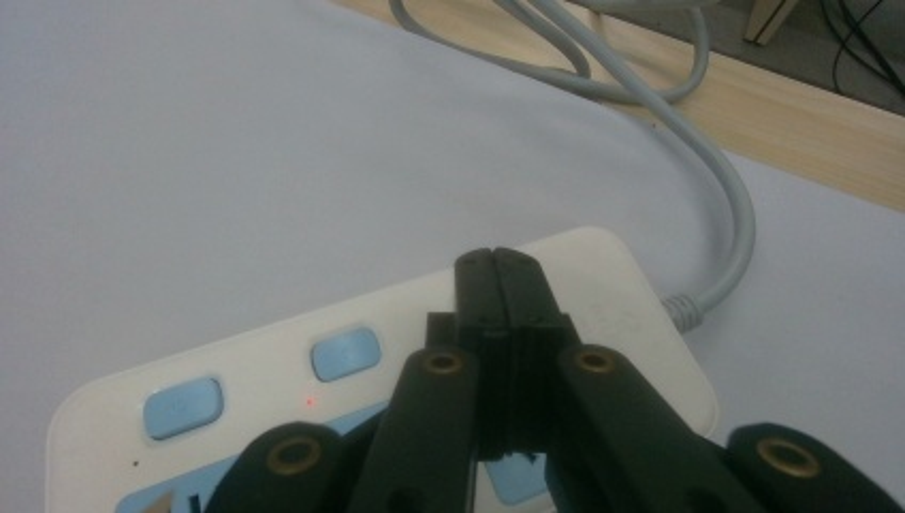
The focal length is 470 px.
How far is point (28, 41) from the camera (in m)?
0.215
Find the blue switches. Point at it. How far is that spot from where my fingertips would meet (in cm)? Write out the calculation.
Where the fingertips would meet: at (488, 283), depth: about 11.2 cm
Blue switches: at (348, 353), depth: about 12.6 cm
Ahead = object depth - fingertip depth = 12.6 - 11.2 = 1.4 cm
Right of the fingertips: about -3.7 cm
Down from the fingertips: about 2.0 cm
Straight-line distance = sqrt(ahead^2 + right^2 + down^2) = sqrt(1.4^2 + (-3.7)^2 + 2.0^2) = 4.4 cm
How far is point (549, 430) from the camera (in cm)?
7.8
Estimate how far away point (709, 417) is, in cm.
12.3
